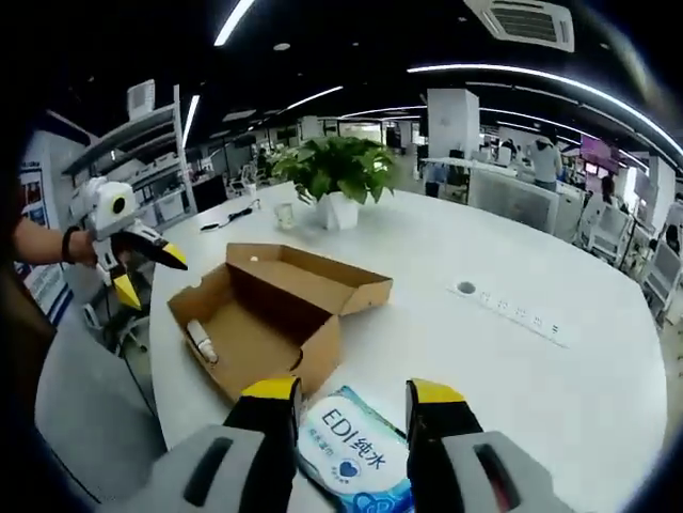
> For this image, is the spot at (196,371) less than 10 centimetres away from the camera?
No
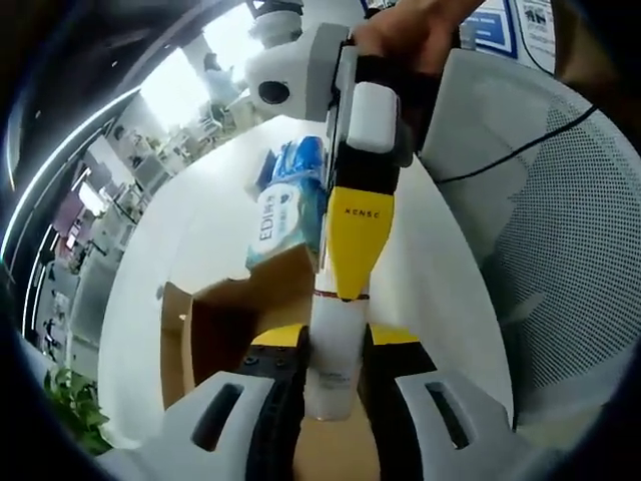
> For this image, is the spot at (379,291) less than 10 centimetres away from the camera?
No
